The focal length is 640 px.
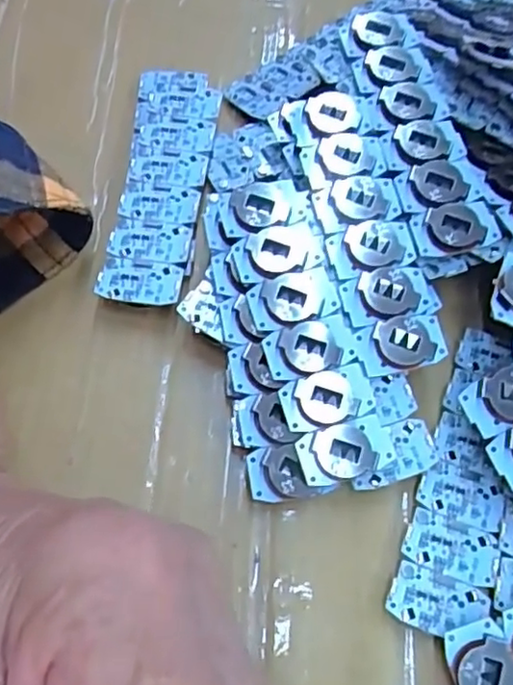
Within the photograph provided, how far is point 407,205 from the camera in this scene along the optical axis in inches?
9.15

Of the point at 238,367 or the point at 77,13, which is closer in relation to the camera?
the point at 238,367

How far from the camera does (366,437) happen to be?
202 millimetres

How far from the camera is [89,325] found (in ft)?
0.77

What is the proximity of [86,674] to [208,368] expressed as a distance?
13.9 cm

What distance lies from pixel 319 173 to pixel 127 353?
9.6cm

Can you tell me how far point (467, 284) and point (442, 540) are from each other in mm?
100

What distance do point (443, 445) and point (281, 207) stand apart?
0.10 meters

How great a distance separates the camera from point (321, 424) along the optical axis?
20.4 centimetres

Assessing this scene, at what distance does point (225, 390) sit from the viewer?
0.732 ft

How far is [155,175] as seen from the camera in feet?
0.84

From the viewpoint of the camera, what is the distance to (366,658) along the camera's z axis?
0.19m

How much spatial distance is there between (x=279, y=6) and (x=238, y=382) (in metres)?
0.23

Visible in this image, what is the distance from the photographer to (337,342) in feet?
0.70

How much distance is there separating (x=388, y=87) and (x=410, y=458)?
0.459 ft

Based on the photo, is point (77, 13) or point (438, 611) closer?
point (438, 611)

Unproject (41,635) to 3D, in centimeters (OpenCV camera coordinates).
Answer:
(-3.6, 4.9, 10.3)

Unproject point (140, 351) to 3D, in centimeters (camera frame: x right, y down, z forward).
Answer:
(-4.2, 0.3, 23.2)

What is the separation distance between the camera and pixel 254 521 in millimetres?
206

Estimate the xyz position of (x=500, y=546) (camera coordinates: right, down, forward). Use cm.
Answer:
(7.7, 6.5, 19.9)

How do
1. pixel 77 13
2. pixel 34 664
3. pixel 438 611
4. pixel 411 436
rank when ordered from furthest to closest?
1. pixel 77 13
2. pixel 411 436
3. pixel 438 611
4. pixel 34 664

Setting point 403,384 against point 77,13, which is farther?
point 77,13

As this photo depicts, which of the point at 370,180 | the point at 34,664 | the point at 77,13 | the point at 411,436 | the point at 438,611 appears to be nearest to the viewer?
the point at 34,664
